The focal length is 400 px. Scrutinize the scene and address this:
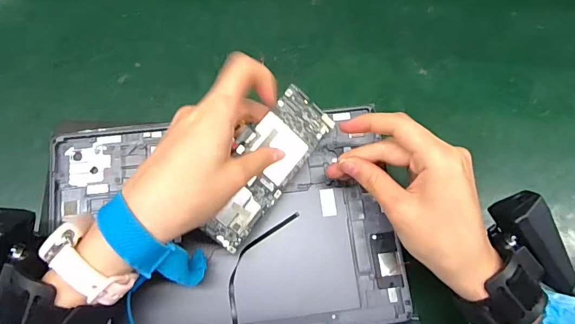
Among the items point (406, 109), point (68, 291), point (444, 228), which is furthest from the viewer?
point (406, 109)

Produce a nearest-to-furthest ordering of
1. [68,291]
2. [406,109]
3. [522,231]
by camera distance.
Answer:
[68,291], [522,231], [406,109]

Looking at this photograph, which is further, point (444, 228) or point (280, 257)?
point (280, 257)

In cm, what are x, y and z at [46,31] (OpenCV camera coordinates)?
(-22.6, -12.2, 37.1)

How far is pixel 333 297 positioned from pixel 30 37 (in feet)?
1.168

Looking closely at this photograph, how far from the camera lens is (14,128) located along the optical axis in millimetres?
348

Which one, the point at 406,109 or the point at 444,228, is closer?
the point at 444,228

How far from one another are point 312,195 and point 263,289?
7.9 centimetres

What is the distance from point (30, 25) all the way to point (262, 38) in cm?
21.8

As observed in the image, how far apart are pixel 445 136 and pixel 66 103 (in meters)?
0.341

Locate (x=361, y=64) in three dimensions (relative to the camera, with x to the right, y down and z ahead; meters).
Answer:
(0.070, -0.092, 0.372)

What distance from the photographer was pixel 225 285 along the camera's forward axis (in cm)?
29.1

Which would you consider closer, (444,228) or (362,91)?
(444,228)

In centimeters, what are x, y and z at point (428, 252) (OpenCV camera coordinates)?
(8.8, 5.6, 24.6)

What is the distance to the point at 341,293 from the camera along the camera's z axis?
29.3 centimetres

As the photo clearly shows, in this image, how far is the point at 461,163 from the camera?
0.782 feet

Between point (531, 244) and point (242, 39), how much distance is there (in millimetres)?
285

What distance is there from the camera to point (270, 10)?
0.377 meters

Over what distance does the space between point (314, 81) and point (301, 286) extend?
0.592ft

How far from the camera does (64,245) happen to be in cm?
21.5

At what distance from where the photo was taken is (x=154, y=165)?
223mm

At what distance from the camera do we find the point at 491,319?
0.781 ft

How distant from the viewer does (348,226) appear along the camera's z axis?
0.306 meters
